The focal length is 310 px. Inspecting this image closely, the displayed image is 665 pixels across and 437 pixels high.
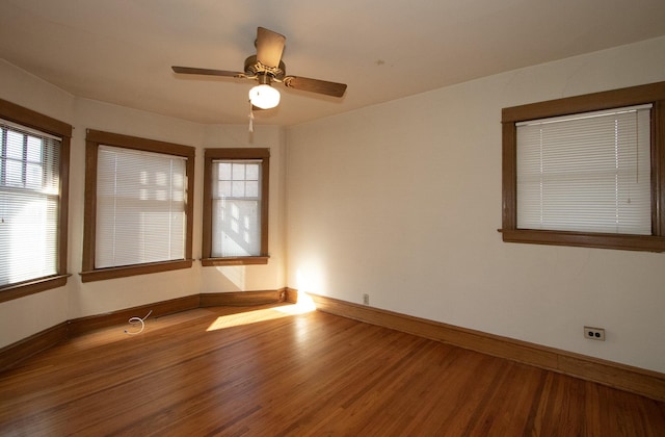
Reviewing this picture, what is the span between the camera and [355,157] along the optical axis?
159 inches

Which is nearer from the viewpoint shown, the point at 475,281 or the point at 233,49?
the point at 233,49

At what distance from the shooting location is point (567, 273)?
2.66 meters

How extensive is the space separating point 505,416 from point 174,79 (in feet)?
13.1

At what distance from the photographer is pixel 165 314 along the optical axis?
13.8ft

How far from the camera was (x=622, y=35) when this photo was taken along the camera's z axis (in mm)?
2309

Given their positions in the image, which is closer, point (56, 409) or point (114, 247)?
point (56, 409)

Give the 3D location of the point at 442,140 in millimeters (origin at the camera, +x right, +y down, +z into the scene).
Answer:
(1167, -824, 3312)

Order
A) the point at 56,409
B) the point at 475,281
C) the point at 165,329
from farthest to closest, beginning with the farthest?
the point at 165,329 > the point at 475,281 > the point at 56,409

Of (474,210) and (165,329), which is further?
(165,329)

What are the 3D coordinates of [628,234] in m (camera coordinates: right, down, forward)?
(2.30, 0.13, 2.42)

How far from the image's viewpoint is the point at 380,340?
338cm

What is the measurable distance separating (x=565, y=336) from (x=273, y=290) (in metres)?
3.54

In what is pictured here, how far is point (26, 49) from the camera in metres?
2.50

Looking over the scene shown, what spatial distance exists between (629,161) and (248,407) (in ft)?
11.2

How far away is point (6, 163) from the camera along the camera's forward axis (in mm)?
2799

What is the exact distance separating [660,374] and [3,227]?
18.0 ft

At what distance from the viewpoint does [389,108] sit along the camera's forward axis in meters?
3.71

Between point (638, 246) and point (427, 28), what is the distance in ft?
7.48

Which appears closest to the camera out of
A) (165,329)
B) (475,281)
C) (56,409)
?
(56,409)

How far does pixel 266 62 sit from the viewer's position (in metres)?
2.07

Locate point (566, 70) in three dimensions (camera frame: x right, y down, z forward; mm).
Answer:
(2002, -1265, 2658)

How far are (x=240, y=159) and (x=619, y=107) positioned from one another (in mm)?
4242
